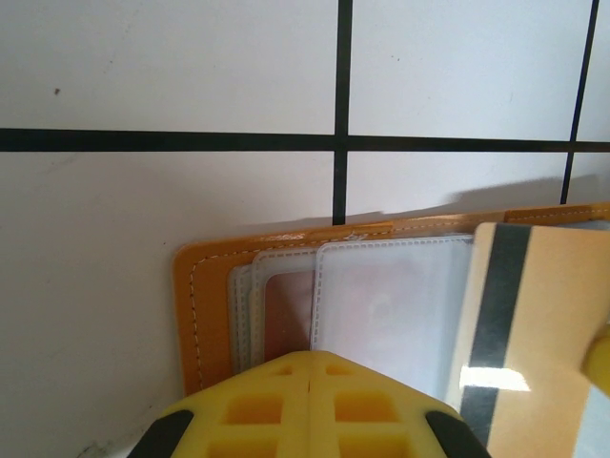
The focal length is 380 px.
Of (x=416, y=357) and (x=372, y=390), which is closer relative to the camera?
(x=372, y=390)

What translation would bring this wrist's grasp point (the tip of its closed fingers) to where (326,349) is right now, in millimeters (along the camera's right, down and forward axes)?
(4, -4, 2)

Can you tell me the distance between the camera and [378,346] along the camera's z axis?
0.335 feet

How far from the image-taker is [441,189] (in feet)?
0.37

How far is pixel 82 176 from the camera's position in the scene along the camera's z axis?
7.1 cm

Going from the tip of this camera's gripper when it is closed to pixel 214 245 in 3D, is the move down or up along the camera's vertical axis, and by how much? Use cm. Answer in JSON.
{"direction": "up", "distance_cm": 3.1}

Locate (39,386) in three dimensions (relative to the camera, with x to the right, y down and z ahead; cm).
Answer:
(-5.3, 3.1, 7.4)

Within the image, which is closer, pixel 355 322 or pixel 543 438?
pixel 355 322

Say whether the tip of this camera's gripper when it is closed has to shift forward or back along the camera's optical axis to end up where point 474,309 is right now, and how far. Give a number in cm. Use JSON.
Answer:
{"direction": "forward", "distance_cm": 1.8}

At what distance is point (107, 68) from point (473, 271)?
104mm

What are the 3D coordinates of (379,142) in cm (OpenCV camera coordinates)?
(2.0, -2.3, 9.9)

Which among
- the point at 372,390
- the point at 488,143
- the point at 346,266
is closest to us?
the point at 372,390

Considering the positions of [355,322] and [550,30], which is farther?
[550,30]

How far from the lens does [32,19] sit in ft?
0.21

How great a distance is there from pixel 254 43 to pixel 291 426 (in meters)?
0.07

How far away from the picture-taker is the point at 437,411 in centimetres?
6.3

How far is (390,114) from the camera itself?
9.8 cm

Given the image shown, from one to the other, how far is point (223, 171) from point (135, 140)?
0.02m

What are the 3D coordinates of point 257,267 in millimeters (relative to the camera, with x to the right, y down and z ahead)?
(-10, 8, 85)

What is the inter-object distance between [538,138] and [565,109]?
1.7cm

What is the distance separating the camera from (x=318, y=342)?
3.71 inches

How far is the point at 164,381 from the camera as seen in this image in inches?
3.37

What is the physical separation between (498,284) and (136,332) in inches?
3.93

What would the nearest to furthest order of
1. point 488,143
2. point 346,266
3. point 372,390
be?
point 372,390 → point 346,266 → point 488,143

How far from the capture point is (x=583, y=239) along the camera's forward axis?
11.5 cm

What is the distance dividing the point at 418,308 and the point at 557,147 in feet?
0.27

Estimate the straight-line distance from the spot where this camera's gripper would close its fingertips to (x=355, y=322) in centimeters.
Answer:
1.6
